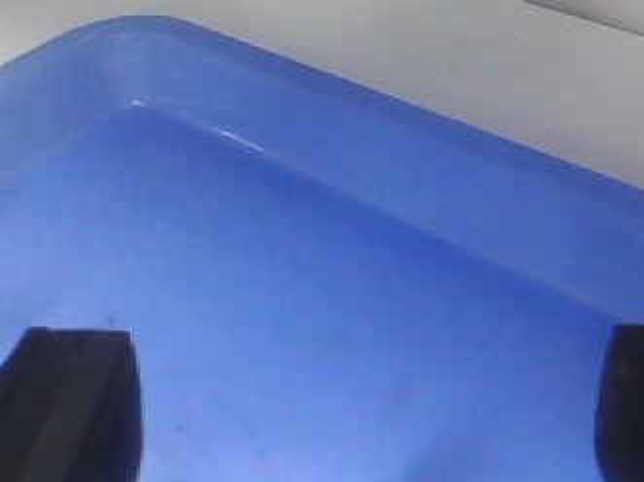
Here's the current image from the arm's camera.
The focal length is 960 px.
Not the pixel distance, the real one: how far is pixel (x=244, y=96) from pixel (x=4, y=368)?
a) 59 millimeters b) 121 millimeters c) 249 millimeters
c
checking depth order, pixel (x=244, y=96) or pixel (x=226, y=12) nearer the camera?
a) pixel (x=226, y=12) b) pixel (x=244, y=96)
b
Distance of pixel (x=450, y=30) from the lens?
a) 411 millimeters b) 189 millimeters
a
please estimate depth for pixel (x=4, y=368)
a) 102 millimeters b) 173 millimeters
a
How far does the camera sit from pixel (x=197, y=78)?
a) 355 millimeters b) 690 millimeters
a
